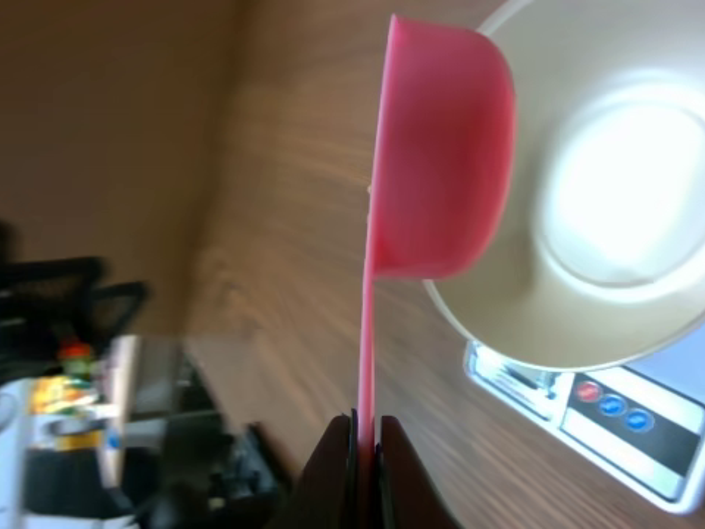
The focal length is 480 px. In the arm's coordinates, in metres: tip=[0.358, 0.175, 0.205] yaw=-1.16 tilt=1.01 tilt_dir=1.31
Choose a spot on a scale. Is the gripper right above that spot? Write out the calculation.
Scale: pixel (644, 413)
Where the gripper would land: (702, 373)
Gap right in the image: about -0.028 m
Gap up in the image: about -0.023 m
Image right, in the arm's axes = (cos(yaw), sin(yaw)) = (cos(-1.16), sin(-1.16)) = (0.399, -0.917)
Image up, in the arm's axes = (-sin(yaw), cos(yaw)) = (0.917, 0.399)
Move = gap right * image right + gap up * image up = -0.028 * (0.399, -0.917) + (-0.023) * (0.917, 0.399) = (-0.032, 0.016) m
Goal = tip + move = (0.358, 0.175) + (-0.032, 0.016) = (0.326, 0.191) m
Distance to move = sqrt((-0.032)^2 + 0.016^2) = 0.036 m
Lined up (within 0.02 m)? 0.036 >= 0.02, so no
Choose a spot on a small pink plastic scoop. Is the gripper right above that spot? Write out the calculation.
Small pink plastic scoop: pixel (445, 144)
Where the gripper would land: (702, 373)
Gap right in the image: about 0.008 m (measured parallel to the ground, though from here the point appears left of the landing spot)
Gap up in the image: about 0.063 m
Image right, in the arm's axes = (cos(yaw), sin(yaw)) = (cos(-1.16), sin(-1.16)) = (0.399, -0.917)
Image up, in the arm's axes = (-sin(yaw), cos(yaw)) = (0.917, 0.399)
Move = gap right * image right + gap up * image up = 0.008 * (0.399, -0.917) + 0.063 * (0.917, 0.399) = (0.061, 0.018) m
Goal = tip + move = (0.358, 0.175) + (0.061, 0.018) = (0.419, 0.193) m
Distance to move = sqrt(0.061^2 + 0.018^2) = 0.064 m
Lined up (within 0.02 m)? 0.064 >= 0.02, so no
